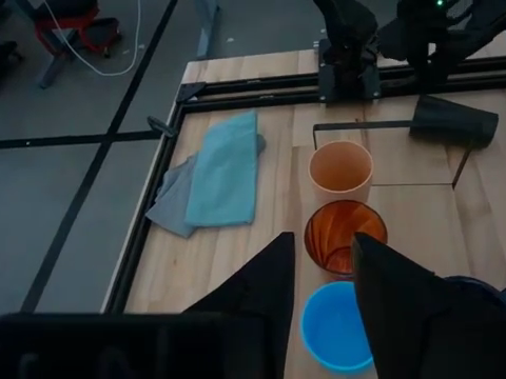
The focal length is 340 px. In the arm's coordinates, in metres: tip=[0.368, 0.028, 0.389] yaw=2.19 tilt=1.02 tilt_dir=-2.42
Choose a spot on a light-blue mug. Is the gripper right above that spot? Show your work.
Light-blue mug: at (333, 326)
Going straight down, the gripper lands: below the image
Offset right in the image ≈ -0.022 m
Offset up in the image ≈ 0.077 m
Image right, in the arm's axes = (cos(yaw), sin(yaw)) = (cos(2.19), sin(2.19)) = (-0.580, 0.814)
Image up, in the arm's axes = (-sin(yaw), cos(yaw)) = (-0.814, -0.580)
Move = offset right · image right + offset up · image up = -0.022 · (-0.580, 0.814) + 0.077 · (-0.814, -0.580) = (-0.050, -0.063) m
New position = tip + move = (0.368, 0.028) + (-0.050, -0.063) = (0.318, -0.035) m
Length of the move = √((-0.050)² + (-0.063)²) = 0.080 m
Lined up (within 0.02 m)? 0.080 ≥ 0.02, so no
